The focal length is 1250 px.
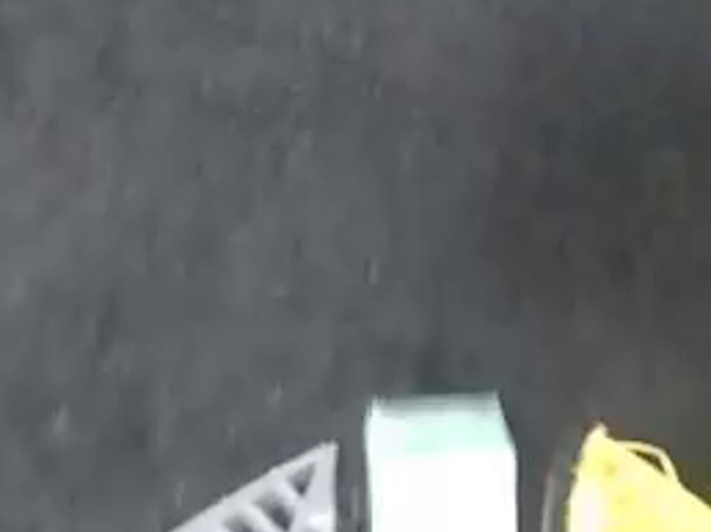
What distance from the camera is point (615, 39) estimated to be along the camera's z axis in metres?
0.139

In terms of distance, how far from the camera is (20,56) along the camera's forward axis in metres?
0.141

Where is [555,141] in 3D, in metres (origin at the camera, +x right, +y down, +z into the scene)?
(0.023, -0.014, 0.143)

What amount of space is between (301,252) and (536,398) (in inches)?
1.37

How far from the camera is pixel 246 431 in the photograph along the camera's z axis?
0.160 meters

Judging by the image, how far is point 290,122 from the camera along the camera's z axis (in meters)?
0.144

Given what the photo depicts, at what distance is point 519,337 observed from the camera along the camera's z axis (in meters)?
0.153

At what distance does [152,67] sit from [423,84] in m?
0.030

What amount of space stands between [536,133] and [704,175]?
21 millimetres

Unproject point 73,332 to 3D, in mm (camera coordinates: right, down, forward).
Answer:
(-34, 8, 155)

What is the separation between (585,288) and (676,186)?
0.054 ft

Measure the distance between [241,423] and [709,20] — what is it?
7.5 cm

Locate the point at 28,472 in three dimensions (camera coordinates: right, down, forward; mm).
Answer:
(-41, 26, 163)

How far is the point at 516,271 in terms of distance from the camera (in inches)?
5.90

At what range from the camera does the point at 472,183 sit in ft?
0.478

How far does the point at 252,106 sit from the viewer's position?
0.469 ft

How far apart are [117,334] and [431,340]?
3.8 centimetres

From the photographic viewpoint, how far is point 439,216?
0.147m
